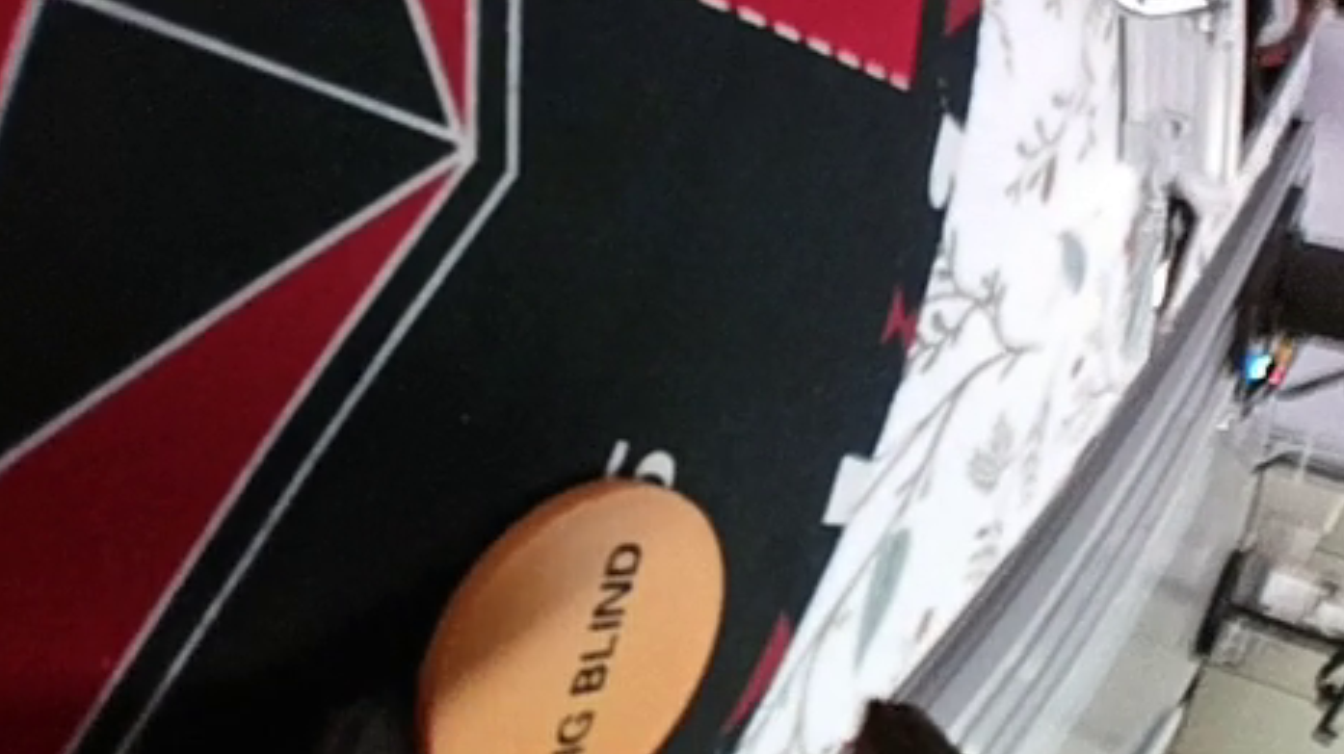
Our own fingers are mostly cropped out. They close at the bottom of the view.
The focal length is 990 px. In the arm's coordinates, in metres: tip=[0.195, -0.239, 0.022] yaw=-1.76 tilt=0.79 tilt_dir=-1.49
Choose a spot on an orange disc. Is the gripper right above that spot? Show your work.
Orange disc: at (573, 639)
Spot straight below the gripper: (509, 673)
Error right in the picture: about 0.009 m
Error up in the picture: about 0.000 m
Picture right, in the arm's axes = (cos(yaw), sin(yaw)) = (cos(-1.76), sin(-1.76)) = (-0.188, -0.982)
Picture up, in the arm's axes = (-sin(yaw), cos(yaw)) = (0.982, -0.188)
Move = error right * picture right + error up * picture up = 0.009 * (-0.188, -0.982) + 0.000 * (0.982, -0.188) = (-0.002, -0.009) m
New position = tip + move = (0.195, -0.239) + (-0.002, -0.009) = (0.193, -0.248) m
Distance to move = sqrt((-0.002)^2 + (-0.009)^2) = 0.009 m
Lined up (within 0.02 m)? 0.009 < 0.02, so yes
